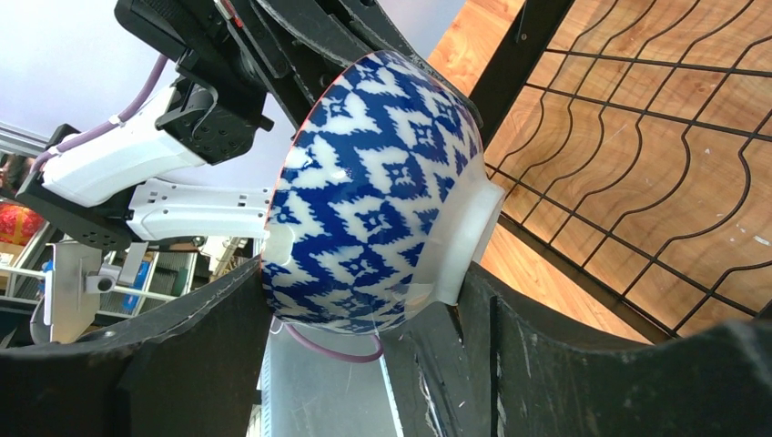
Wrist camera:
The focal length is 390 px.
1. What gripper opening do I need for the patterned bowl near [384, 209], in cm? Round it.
around 7 centimeters
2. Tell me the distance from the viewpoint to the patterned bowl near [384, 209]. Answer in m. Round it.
around 0.11 meters
